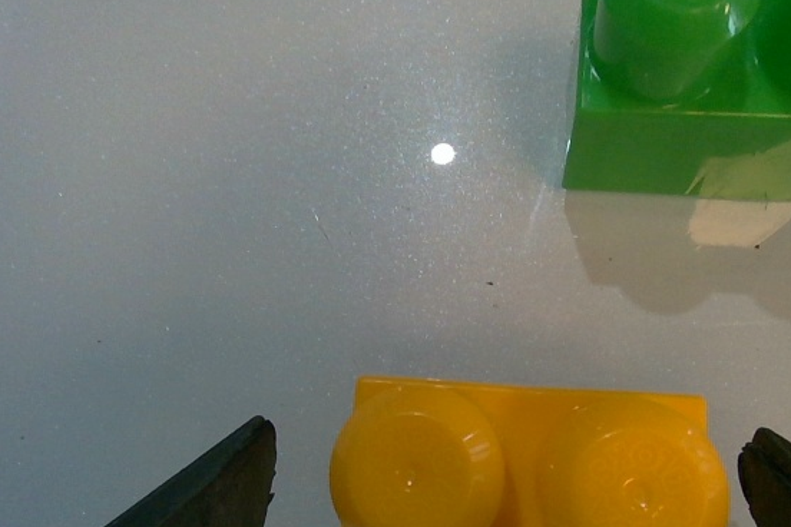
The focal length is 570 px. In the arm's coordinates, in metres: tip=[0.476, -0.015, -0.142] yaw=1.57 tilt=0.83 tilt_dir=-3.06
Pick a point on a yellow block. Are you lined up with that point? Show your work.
Yellow block: pixel (601, 484)
Going straight down, the gripper lands at: (504, 440)
Offset right in the image ≈ 0.013 m
Offset up in the image ≈ -0.008 m
Image right, in the arm's axes = (cos(yaw), sin(yaw)) = (cos(1.57), sin(1.57)) = (0.001, 1.000)
Image up, in the arm's axes = (-sin(yaw), cos(yaw)) = (-1.000, 0.001)
Move = offset right × image right + offset up × image up = 0.013 × (0.001, 1.000) + (-0.008) × (-1.000, 0.001) = (0.008, 0.013) m
Goal = tip + move = (0.476, -0.015) + (0.008, 0.013) = (0.484, -0.002) m
Length of the move = √(0.008² + 0.013²) = 0.015 m
Lined up (within 0.02 m)? 0.015 < 0.02, so yes
